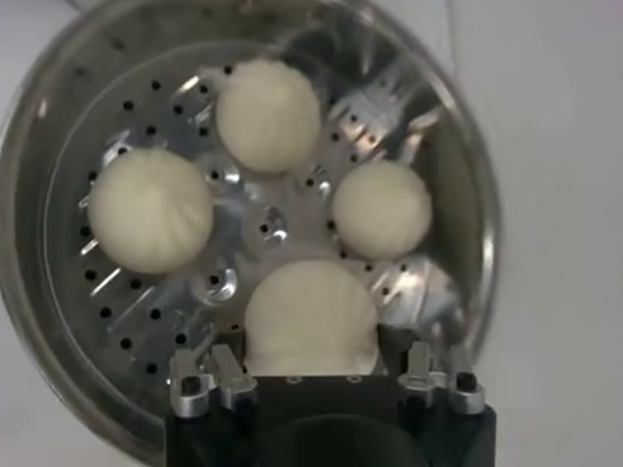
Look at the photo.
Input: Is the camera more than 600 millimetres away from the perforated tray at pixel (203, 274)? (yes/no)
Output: No.
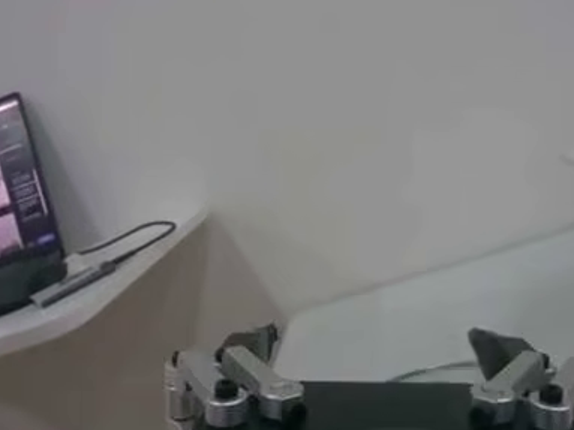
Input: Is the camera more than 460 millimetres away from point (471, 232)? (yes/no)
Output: Yes.
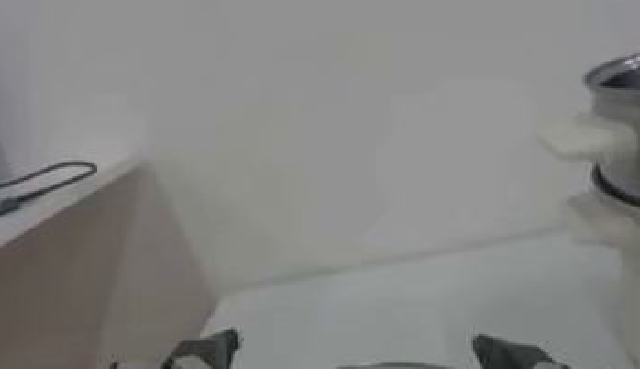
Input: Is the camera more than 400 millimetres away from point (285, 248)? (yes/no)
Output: Yes.
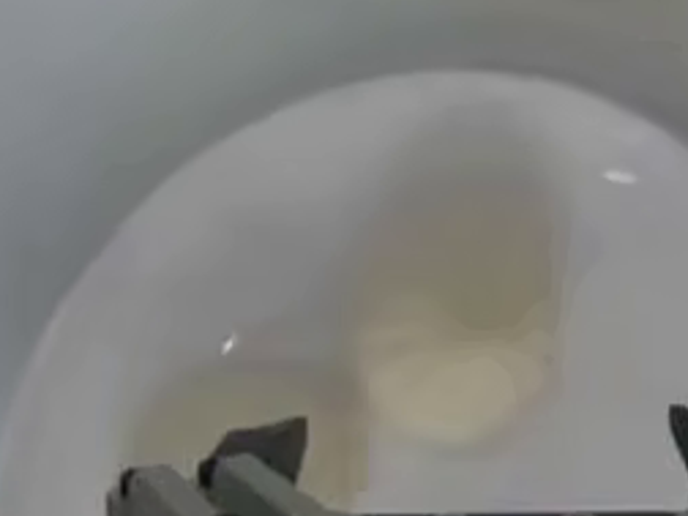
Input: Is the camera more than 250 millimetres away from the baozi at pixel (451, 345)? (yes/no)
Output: Yes.
